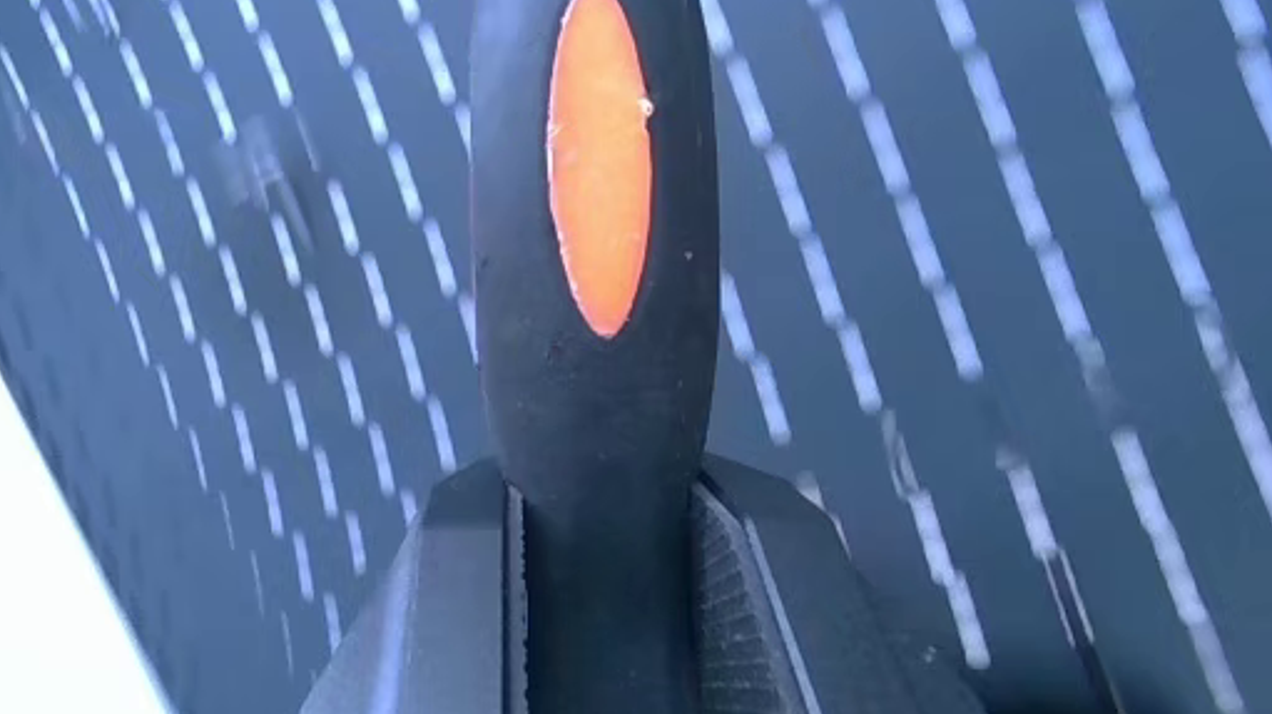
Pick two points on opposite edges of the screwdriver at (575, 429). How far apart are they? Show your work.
Actual span ≈ 1.8 cm
Edges: (494, 429), (705, 429)
Span in pixels = 705 - 494 = 211 px
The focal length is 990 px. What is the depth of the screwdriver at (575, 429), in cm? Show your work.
Distance = focal length · actual span / span in pixels = 990 · 1.8 / 211 = 8.4 cm
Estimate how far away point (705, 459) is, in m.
0.088
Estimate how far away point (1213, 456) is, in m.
0.164
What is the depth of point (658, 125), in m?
0.082
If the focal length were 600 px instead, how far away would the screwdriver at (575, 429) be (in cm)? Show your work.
Distance = focal length · actual span / span in pixels = 600 · 1.8 / 211 = 5.1 cm
